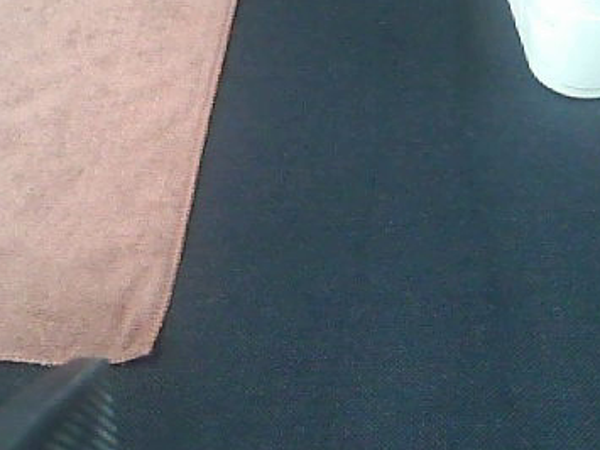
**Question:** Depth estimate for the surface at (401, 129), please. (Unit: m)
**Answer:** 0.456 meters

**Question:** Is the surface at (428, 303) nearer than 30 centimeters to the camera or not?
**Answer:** no

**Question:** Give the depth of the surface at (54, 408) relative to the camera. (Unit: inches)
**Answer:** 4.0 inches

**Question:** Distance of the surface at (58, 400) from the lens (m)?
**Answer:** 0.104 meters

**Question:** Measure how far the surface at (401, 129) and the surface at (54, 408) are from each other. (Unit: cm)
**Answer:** 37.1 centimeters

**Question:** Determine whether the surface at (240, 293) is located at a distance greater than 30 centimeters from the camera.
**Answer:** yes

